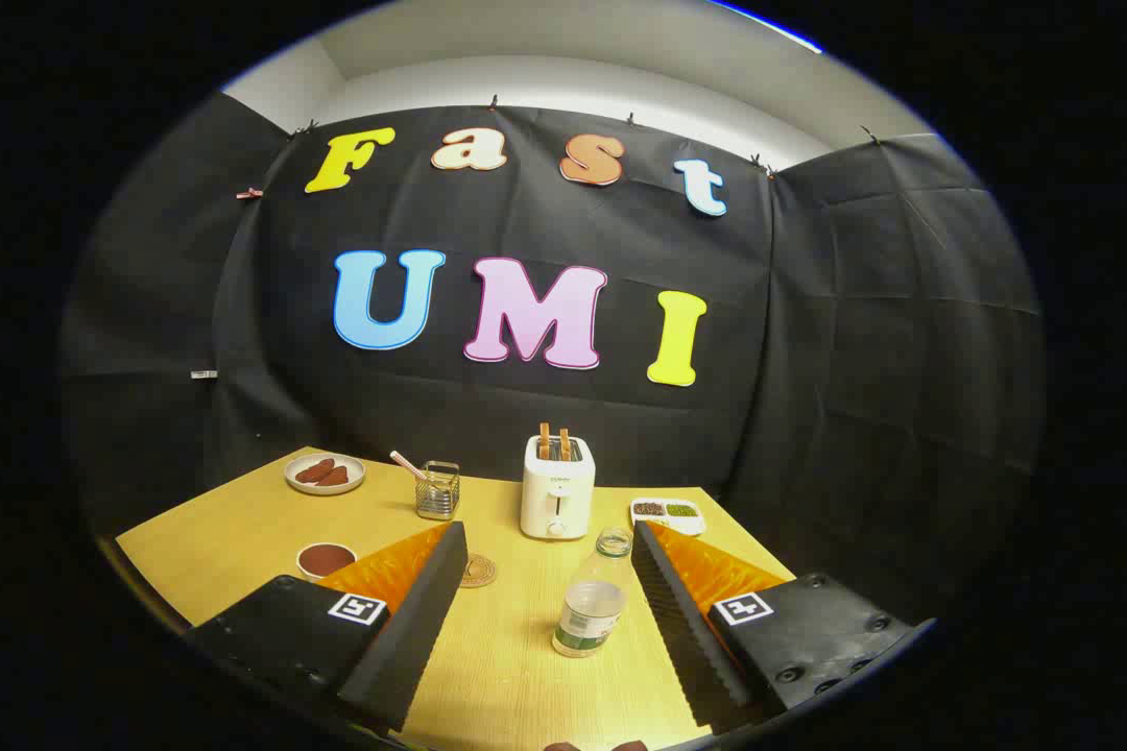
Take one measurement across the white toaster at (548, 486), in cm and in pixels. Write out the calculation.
Real size ≈ 11.4 cm
Edges: (522, 485), (591, 490)
Size in pixels = √((591 - 522)² + (490 - 485)²) = 69 px
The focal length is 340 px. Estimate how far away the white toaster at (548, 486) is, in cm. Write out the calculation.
Distance from the camera = focal length × real size / size in pixels = 340 × 11.4 / 69 = 56.2 cm
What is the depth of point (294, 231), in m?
0.744
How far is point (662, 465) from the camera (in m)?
0.929
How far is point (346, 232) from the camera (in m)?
0.772
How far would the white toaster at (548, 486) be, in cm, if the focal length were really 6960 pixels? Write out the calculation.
Distance from the camera = focal length × real size / size in pixels = 6960 × 11.4 / 69 = 1149.9 cm
